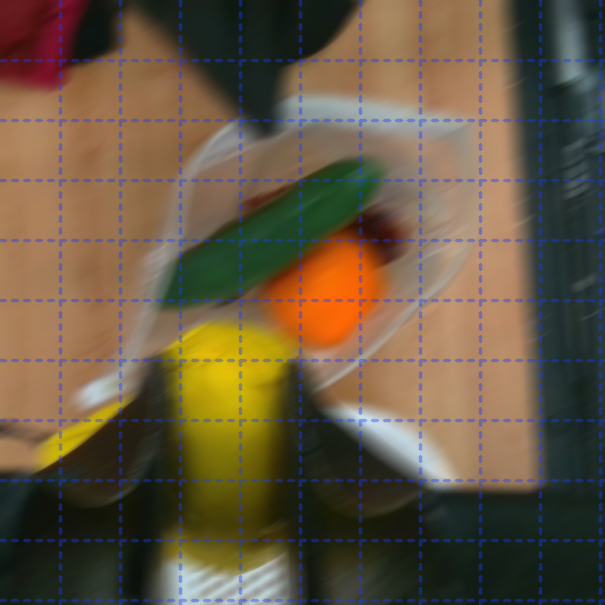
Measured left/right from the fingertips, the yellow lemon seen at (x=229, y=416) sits 0.001m left.
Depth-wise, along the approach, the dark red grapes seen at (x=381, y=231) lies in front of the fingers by 0.191m.
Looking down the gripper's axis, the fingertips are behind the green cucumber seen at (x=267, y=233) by 0.150m.
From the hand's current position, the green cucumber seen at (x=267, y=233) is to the right.
